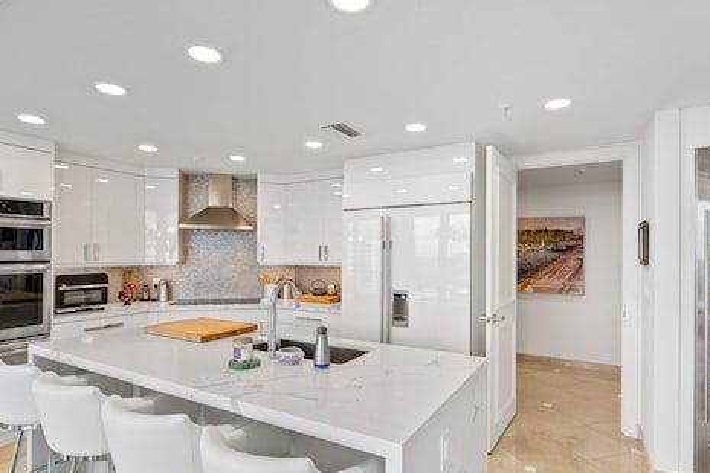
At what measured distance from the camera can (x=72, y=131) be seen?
10.1 feet

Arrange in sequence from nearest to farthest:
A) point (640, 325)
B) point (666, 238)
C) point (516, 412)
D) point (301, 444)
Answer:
point (301, 444) → point (666, 238) → point (640, 325) → point (516, 412)

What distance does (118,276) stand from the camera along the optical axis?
444 centimetres

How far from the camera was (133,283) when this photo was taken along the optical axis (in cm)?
450

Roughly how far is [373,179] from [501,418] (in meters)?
2.22

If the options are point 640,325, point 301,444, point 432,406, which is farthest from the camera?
point 640,325

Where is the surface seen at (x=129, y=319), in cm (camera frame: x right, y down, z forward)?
(-218, 81, 391)

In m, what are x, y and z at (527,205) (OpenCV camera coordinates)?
(2.25, -0.40, 5.17)

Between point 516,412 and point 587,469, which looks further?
point 516,412

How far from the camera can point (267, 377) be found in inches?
67.1

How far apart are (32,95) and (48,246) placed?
142cm

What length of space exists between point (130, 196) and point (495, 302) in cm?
365

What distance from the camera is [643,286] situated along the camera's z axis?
113 inches

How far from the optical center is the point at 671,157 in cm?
238

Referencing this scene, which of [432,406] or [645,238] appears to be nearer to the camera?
[432,406]

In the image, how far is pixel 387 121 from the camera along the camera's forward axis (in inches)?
104

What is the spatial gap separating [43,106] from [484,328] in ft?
10.8

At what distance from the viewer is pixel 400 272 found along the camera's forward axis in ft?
10.7

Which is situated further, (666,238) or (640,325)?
(640,325)

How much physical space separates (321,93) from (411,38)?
730mm

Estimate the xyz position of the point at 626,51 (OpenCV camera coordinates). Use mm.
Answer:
(1151, -780, 1692)

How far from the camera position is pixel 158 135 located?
312 cm

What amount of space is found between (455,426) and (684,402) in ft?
5.84
